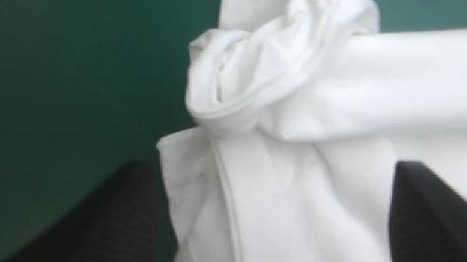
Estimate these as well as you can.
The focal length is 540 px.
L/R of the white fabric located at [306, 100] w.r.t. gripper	Right.
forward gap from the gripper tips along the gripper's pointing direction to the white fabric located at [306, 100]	9 centimetres.
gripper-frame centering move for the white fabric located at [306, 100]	1 centimetre right, then 2 centimetres down.
